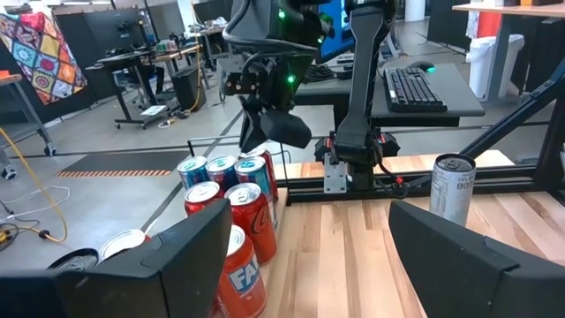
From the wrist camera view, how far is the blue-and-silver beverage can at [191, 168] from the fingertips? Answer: 419 millimeters.
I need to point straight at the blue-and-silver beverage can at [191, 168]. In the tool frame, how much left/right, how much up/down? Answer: 173 millimeters to the left and 123 millimeters down.
